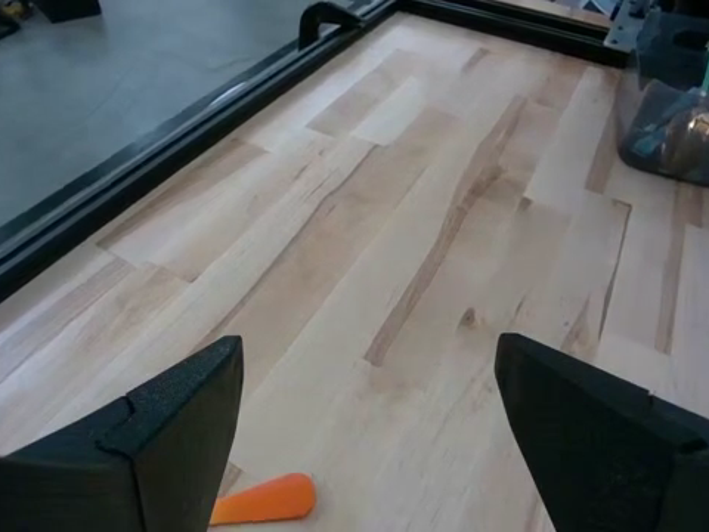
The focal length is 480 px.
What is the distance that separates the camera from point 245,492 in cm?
24.6

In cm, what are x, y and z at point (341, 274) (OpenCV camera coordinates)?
(-1.0, 0.6, 35.6)

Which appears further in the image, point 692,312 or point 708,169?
point 708,169

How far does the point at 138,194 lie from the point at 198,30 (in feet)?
9.185

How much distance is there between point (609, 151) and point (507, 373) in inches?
18.61

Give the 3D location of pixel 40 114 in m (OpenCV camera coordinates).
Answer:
(-1.436, -0.693, 2.099)

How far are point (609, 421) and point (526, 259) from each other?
0.325 metres

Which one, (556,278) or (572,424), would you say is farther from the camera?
(556,278)

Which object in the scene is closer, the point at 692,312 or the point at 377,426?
the point at 377,426

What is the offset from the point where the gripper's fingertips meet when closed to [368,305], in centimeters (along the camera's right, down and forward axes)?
(0.5, 0.7, 22.9)

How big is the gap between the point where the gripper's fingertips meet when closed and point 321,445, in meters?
0.181

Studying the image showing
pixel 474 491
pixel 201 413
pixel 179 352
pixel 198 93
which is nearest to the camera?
pixel 201 413

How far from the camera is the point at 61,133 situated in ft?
6.591

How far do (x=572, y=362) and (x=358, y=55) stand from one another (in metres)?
0.581

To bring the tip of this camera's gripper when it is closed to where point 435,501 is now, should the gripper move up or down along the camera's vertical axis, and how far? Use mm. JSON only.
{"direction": "down", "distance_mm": 105}

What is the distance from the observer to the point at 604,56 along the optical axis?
2.069 ft

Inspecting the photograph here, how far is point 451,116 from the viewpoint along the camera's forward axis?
518 millimetres

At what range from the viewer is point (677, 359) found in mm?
329

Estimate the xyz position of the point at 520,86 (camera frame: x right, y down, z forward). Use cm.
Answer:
(19.5, -21.1, 57.6)

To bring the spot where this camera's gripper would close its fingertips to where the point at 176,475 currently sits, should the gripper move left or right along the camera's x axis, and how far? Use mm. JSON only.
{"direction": "left", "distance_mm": 31}

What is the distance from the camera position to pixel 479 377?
1.009ft

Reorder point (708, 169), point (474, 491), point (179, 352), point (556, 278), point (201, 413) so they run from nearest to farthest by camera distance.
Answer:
point (201, 413) < point (474, 491) < point (179, 352) < point (556, 278) < point (708, 169)

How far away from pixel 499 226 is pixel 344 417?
0.214m

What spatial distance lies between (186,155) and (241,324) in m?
0.191

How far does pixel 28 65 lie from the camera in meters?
2.367

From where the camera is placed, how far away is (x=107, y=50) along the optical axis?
252.2 cm

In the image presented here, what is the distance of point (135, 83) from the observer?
231.3 centimetres
